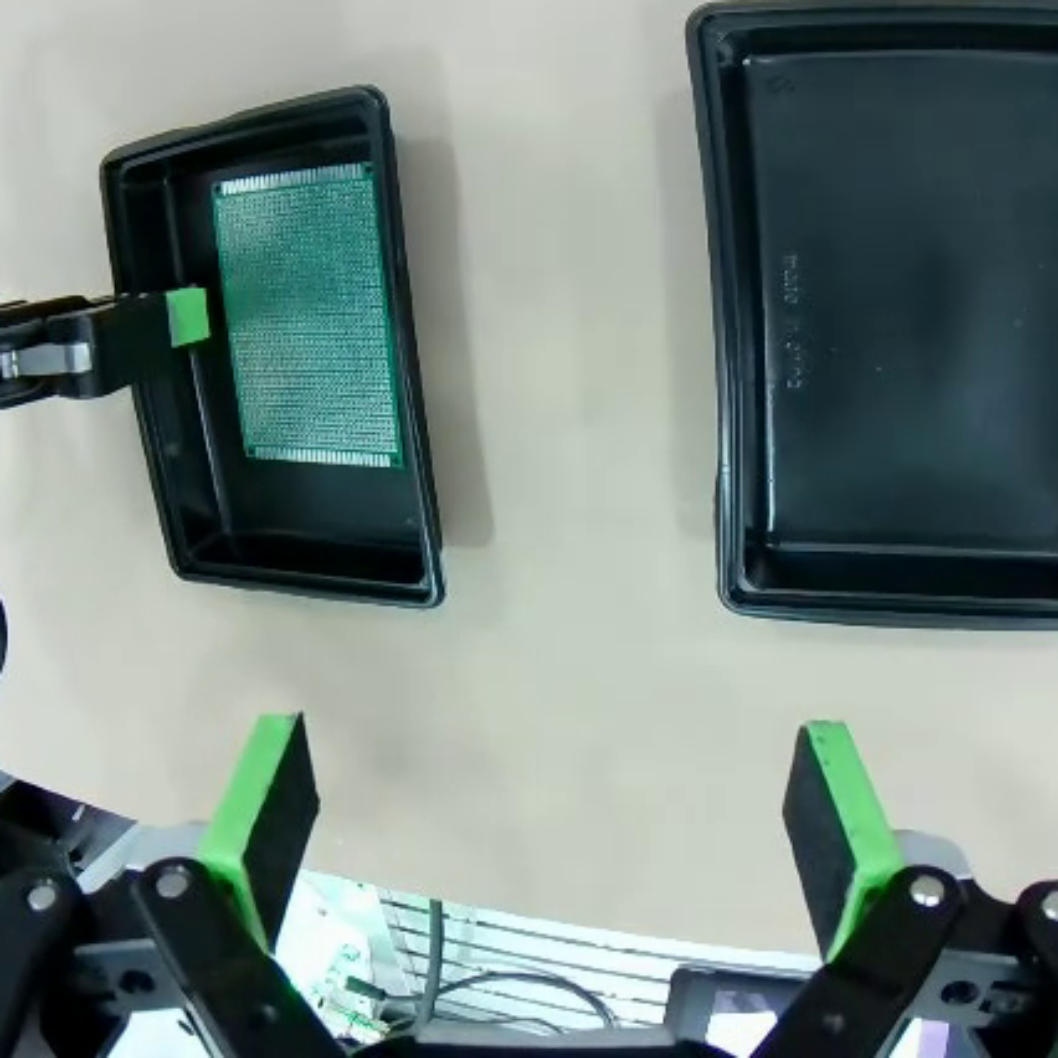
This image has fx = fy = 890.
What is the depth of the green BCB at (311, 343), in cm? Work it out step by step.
Real span ≈ 11.9 cm
Opposite edges: (290, 173), (326, 464)
Span in the image = √((326 − 290)² + (464 − 173)²) = 293 px
Distance from the camera = focal length × real span / span in the image = 890 × 11.9 / 293 = 36.1 cm
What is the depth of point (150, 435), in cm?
35.4
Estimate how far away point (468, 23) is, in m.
0.279
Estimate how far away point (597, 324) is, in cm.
30.2
